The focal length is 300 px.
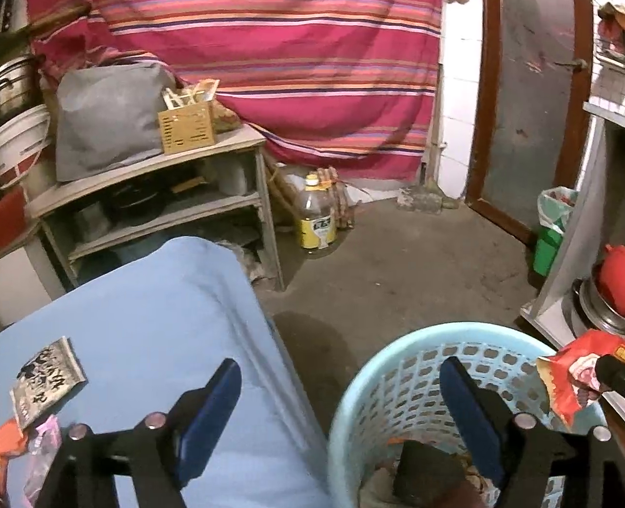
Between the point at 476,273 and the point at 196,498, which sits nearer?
the point at 196,498

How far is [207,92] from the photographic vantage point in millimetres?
749

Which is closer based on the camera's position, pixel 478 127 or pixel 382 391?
pixel 382 391

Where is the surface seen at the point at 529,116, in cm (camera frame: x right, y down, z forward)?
(98.6, -67.8, 102.2)

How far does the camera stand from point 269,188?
3.843ft

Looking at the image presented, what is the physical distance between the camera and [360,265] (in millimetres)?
1187

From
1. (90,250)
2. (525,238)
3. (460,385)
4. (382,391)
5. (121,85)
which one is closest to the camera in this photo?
(460,385)

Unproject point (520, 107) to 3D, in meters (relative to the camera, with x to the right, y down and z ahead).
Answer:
(0.960, -0.730, 1.047)

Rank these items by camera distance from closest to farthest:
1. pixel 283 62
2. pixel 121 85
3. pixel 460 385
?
pixel 460 385 < pixel 121 85 < pixel 283 62

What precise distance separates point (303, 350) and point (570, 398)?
797 mm

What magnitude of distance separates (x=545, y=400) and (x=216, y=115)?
103.6 centimetres

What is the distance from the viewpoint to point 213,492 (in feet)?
0.524

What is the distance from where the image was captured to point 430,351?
0.842 feet

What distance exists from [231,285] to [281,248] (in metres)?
0.934

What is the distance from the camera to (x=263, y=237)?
100.1cm

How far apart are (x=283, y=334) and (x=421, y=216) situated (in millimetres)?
996

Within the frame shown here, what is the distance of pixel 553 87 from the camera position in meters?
0.836

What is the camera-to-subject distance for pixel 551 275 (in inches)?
23.92

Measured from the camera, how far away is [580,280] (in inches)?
24.87

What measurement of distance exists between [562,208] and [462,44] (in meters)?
1.089

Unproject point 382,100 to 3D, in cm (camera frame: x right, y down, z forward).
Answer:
(31.3, -72.7, 124.7)

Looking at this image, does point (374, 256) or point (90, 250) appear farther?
point (374, 256)

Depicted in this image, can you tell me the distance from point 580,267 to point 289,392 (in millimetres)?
951
